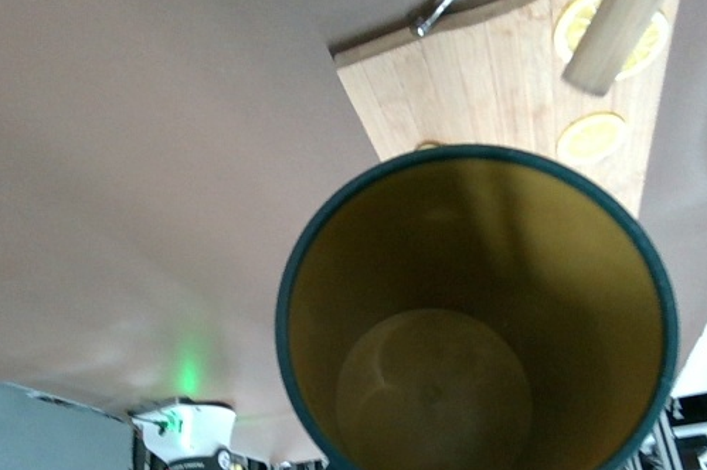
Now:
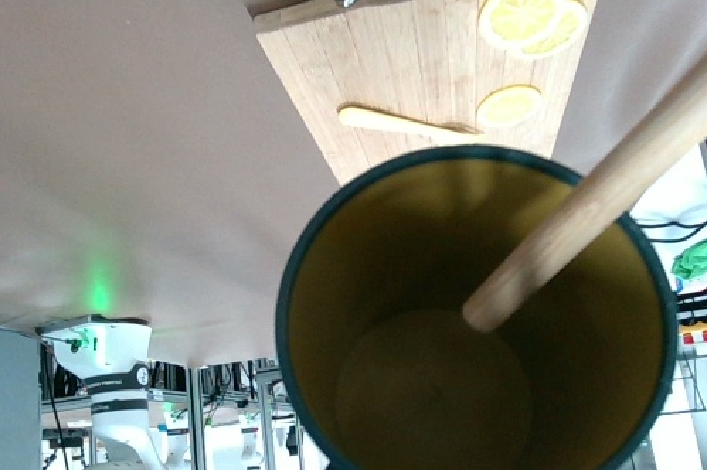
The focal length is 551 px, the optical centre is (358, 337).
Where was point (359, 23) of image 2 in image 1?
[434, 51]
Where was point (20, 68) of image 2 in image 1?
[128, 123]
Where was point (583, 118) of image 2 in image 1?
[672, 153]
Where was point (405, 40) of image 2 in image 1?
[480, 67]
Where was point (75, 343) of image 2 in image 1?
[163, 425]
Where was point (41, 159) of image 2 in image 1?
[141, 218]
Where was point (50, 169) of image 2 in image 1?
[148, 228]
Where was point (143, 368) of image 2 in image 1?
[225, 452]
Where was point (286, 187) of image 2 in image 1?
hidden
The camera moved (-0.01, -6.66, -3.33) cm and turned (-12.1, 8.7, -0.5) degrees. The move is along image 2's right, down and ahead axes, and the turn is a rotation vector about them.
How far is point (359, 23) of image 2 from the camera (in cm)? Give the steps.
Match in image 1: (434, 51)
Lens distortion: small
Without the rotation = (434, 51) rotated by (12.1, -8.7, 0.5) degrees = (358, -113)
Parallax in y = -113 - 23 = -136 px
Pixels from centre = -113 - 337 = -450 px
Depth = (focal length * move down - pixels from centre * move ahead) / parallax = (551 * (-6.66) - (-450) * (-3.33)) / (-136) = (-3669.66 - 1498.5) / (-136) = -5168.16 / (-136) = 38.0 cm
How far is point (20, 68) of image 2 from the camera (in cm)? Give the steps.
Match in image 1: (128, 123)
Lens distortion: small
Without the rotation = (128, 123) rotated by (12.1, -8.7, 0.5) degrees = (-12, -56)
Parallax in y = -56 - 68 = -124 px
Pixels from centre = -56 - 337 = -393 px
Depth = (focal length * move down - pixels from centre * move ahead) / parallax = (551 * (-6.66) - (-393) * (-3.33)) / (-124) = (-3669.66 - 1308.69) / (-124) = -4978.35 / (-124) = 40.1 cm
